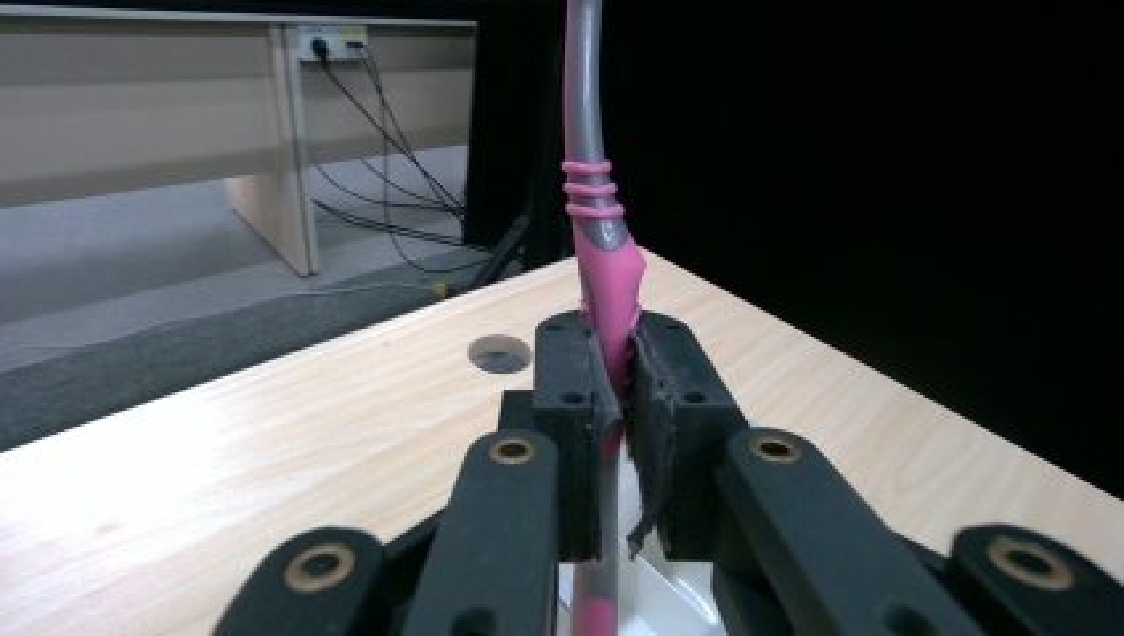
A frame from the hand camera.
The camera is 271 mm above the table.
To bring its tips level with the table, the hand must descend 204 mm.
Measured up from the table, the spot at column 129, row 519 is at 0 mm.
